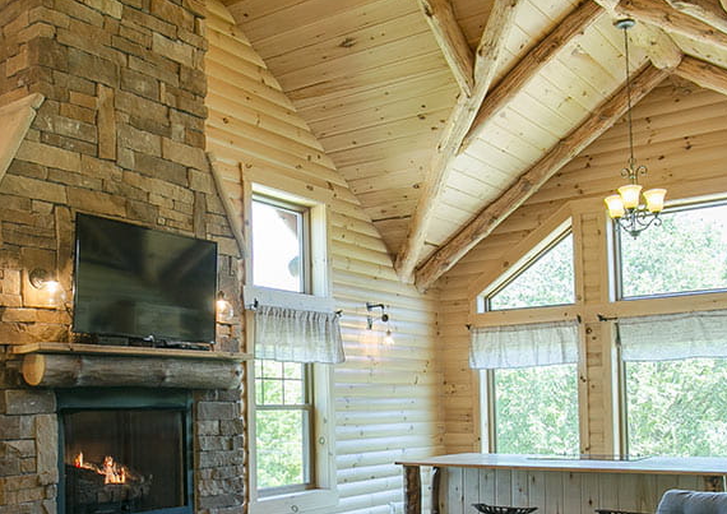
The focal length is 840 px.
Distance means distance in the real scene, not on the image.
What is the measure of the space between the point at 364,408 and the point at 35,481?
3.85 m

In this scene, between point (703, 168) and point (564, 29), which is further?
point (703, 168)

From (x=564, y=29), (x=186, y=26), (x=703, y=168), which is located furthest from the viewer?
(x=703, y=168)

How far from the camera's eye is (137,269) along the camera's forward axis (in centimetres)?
475

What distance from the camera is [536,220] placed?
868 cm

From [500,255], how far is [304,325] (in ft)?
9.11

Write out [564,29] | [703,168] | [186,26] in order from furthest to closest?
1. [703,168]
2. [564,29]
3. [186,26]

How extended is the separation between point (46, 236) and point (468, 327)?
5.29m

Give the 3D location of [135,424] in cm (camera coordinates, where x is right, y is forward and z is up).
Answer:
(-134, 472, -98)

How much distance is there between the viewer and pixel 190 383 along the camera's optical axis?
4.94 meters

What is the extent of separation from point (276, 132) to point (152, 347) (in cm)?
287

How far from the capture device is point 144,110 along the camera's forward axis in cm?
513

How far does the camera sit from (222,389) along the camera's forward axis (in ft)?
17.4

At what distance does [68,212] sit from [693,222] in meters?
5.79

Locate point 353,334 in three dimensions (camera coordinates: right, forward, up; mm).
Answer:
(-99, 7555, -719)

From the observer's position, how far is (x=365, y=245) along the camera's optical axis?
7.98m

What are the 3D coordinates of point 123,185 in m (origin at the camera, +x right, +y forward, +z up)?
(-1.41, 4.88, 0.41)

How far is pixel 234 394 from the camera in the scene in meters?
5.40

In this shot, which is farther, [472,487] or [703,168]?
[703,168]

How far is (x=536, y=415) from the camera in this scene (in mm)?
8460

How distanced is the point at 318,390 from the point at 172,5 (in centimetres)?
323

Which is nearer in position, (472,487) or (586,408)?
(472,487)

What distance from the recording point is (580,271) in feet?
27.4
